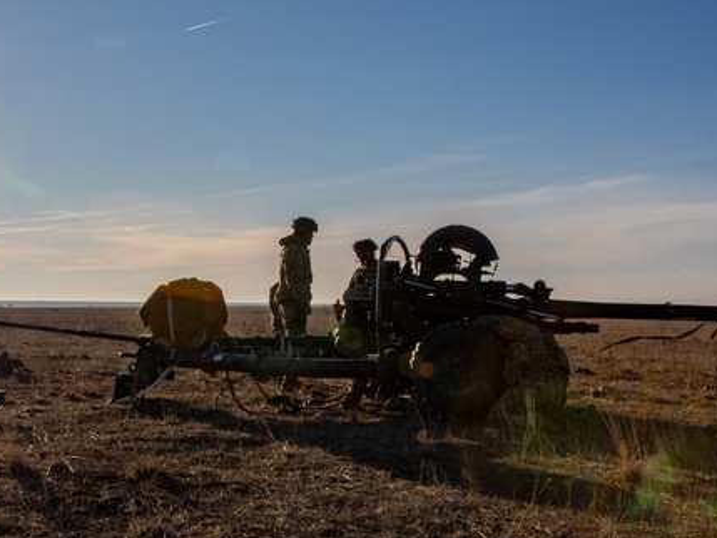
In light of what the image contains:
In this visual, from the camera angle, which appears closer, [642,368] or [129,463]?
[129,463]

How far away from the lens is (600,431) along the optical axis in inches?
473

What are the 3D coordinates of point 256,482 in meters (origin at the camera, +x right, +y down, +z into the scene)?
(-1.07, 2.22, 8.77)

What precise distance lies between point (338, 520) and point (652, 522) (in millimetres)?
2462

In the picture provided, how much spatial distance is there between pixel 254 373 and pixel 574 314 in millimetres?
5090

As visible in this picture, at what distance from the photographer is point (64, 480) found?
8.75 meters

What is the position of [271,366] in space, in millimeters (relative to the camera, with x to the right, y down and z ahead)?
(-1407, 1571, 13516)

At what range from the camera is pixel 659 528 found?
681cm

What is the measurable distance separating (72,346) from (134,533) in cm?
2833

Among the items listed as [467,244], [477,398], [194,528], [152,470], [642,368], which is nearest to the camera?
[194,528]

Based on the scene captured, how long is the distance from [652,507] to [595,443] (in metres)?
3.55

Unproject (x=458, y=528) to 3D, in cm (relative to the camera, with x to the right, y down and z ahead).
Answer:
(77, 206, 689)

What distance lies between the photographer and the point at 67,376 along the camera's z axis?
67.3 feet

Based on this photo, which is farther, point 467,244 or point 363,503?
point 467,244

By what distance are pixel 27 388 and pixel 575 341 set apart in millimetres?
27958

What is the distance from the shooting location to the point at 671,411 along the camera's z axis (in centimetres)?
1432

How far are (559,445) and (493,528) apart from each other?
4.18 metres

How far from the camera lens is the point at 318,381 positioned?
18.6m

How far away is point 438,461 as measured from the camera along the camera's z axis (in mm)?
9750

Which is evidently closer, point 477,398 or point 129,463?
point 129,463

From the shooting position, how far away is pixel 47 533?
6.83m

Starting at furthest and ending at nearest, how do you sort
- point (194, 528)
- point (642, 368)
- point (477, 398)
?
point (642, 368), point (477, 398), point (194, 528)

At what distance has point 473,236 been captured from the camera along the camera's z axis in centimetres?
1394
